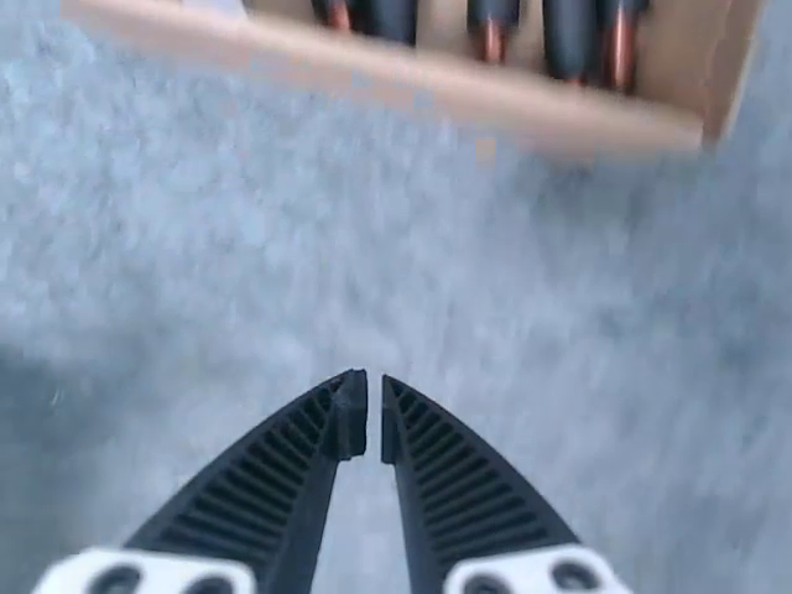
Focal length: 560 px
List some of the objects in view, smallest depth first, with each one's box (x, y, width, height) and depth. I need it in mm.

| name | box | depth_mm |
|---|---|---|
| black and orange screwdriver | [543, 0, 55, 85] | 196 |
| black and orange screwdriver | [599, 0, 52, 94] | 197 |
| black and orange screwdriver | [467, 0, 53, 64] | 202 |

